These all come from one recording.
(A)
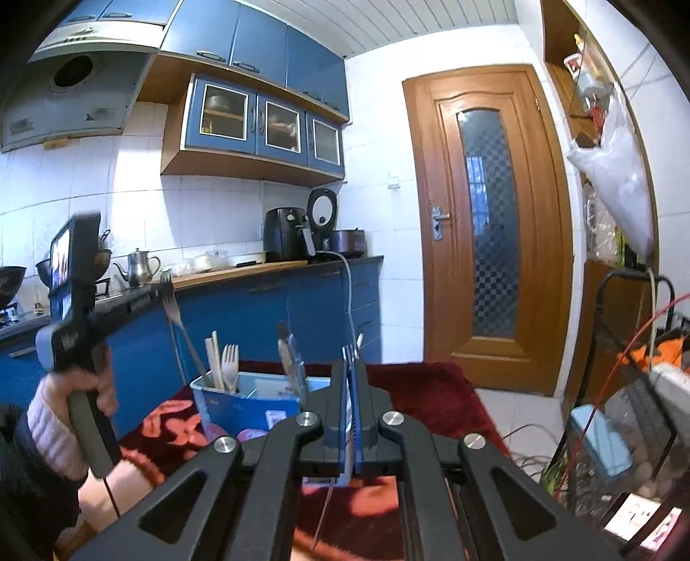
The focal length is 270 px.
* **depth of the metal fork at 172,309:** 26.5 centimetres
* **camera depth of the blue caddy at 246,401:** 24.0 centimetres
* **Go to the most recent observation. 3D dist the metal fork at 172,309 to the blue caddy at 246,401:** 14.1 centimetres
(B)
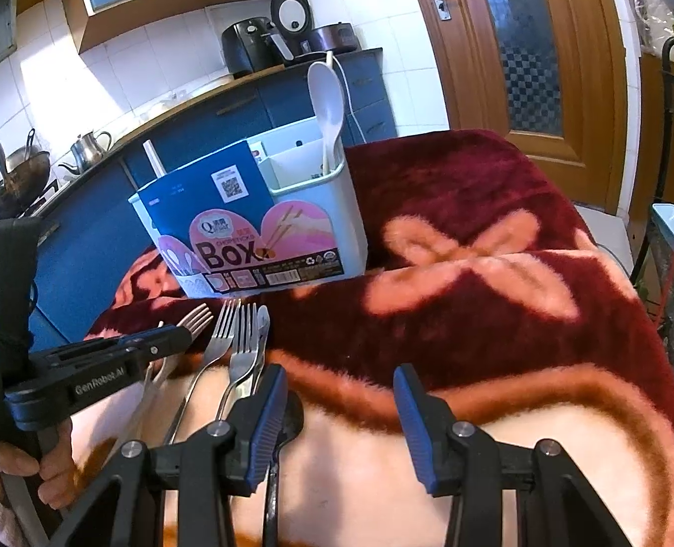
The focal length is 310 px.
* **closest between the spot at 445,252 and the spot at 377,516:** The spot at 377,516
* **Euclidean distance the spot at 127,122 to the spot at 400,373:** 131.8 centimetres
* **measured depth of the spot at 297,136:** 22.8 centimetres
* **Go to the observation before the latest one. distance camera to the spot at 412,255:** 149.8 centimetres
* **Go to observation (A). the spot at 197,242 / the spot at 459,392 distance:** 128.2 centimetres
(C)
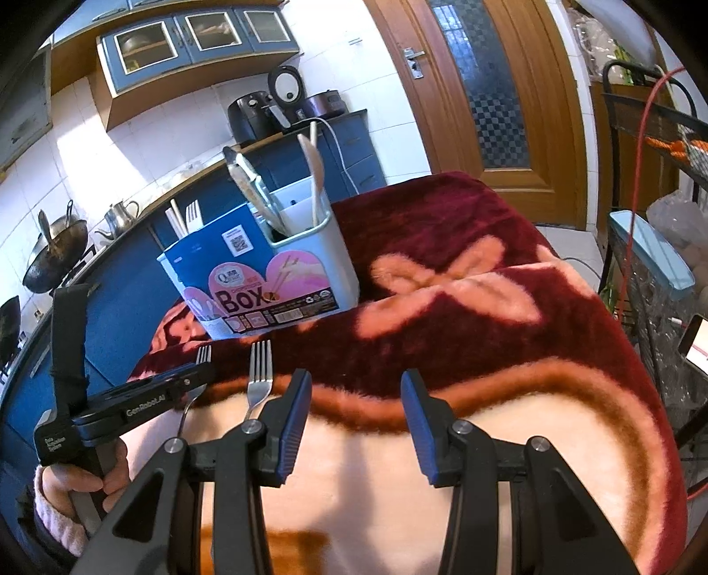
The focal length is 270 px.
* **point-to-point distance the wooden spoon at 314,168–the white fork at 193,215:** 17.4 centimetres
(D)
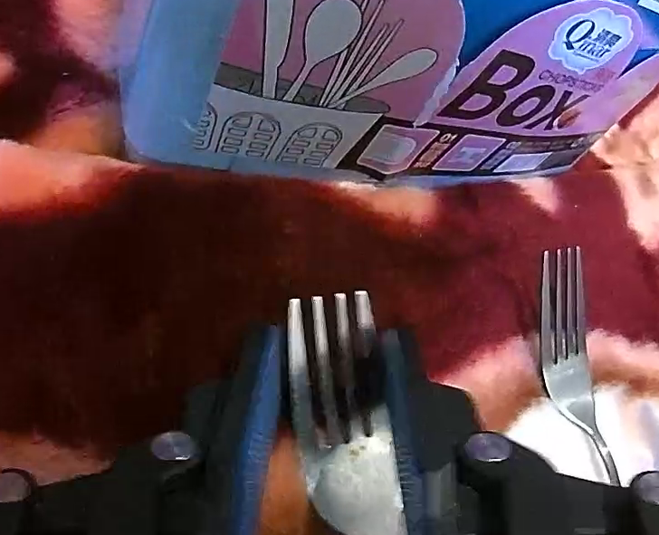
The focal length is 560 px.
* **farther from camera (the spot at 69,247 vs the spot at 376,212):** The spot at 376,212
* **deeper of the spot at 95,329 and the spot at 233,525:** The spot at 95,329
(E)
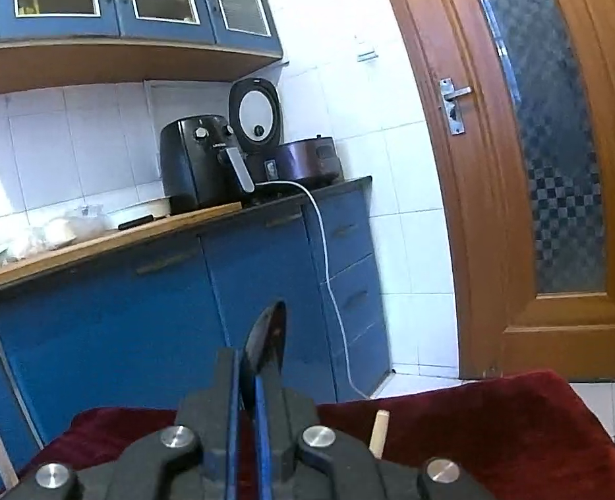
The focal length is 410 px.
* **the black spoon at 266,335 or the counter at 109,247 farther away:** The counter
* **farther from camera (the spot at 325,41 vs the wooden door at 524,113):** The spot at 325,41
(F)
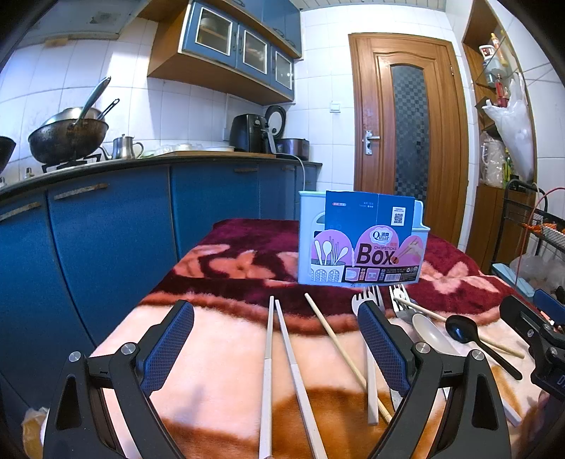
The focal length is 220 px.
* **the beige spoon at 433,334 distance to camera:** 14.8 centimetres
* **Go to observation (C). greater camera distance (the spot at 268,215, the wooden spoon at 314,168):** The spot at 268,215
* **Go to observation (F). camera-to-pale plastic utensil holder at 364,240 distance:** 24.9 centimetres
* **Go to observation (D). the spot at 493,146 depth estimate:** 16.3 centimetres
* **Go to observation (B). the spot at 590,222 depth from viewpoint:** 98.7 centimetres
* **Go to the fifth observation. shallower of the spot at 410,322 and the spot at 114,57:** The spot at 114,57
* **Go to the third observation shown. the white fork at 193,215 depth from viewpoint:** 26.6 centimetres
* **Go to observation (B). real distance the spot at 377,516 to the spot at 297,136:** 25.6 centimetres
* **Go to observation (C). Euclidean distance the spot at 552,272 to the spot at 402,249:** 15.6 centimetres
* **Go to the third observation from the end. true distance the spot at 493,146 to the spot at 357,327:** 7.7 centimetres
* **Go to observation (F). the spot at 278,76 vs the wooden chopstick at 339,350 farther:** The spot at 278,76
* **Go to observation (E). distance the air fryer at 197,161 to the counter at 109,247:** 50.8 centimetres
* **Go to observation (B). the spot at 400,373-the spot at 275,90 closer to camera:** The spot at 400,373
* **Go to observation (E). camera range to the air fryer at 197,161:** 109.0 centimetres
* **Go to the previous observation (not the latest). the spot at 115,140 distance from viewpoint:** 119.4 centimetres
